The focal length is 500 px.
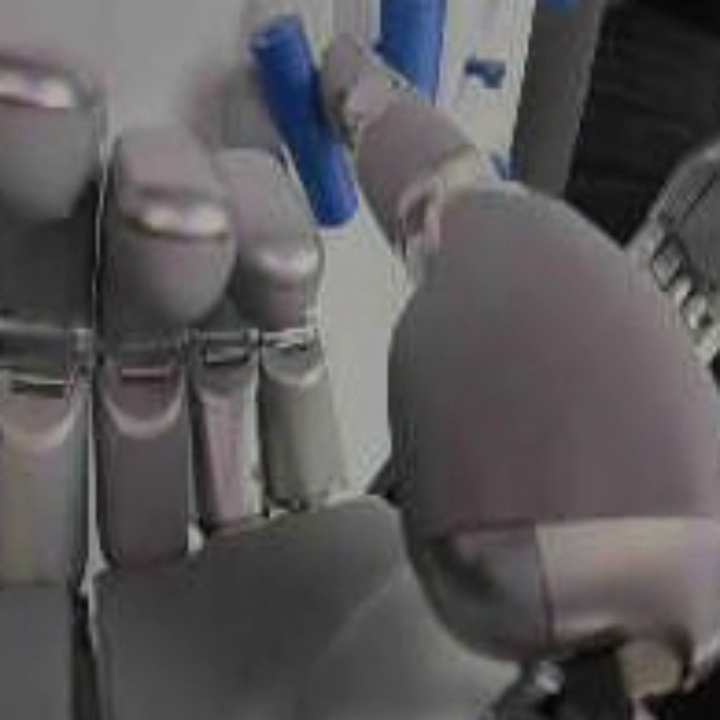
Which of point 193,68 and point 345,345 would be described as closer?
point 193,68

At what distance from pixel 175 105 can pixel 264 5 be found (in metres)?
0.04

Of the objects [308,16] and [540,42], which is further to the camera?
[540,42]

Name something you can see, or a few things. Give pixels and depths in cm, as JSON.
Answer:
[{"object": "cylinder", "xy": [411, 27], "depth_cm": 14.2}, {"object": "slim blue peg", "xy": [300, 120], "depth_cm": 13.1}]

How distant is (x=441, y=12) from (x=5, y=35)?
13.0 centimetres

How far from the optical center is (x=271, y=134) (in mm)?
151

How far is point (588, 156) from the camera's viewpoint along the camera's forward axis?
4.468 ft

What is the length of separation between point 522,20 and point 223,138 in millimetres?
259

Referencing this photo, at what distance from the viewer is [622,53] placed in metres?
1.82

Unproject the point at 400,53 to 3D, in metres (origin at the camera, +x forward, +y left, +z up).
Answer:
(0.148, -0.014, 0.080)

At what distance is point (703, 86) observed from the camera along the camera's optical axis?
167.9cm

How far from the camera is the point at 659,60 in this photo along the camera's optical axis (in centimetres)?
181.2

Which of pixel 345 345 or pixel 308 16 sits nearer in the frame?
pixel 308 16

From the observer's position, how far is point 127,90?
10.2 centimetres

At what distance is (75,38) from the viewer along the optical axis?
3.41 inches

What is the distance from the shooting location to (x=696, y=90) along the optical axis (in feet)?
5.44

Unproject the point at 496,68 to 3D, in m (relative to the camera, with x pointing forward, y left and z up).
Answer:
(0.218, -0.069, 0.112)
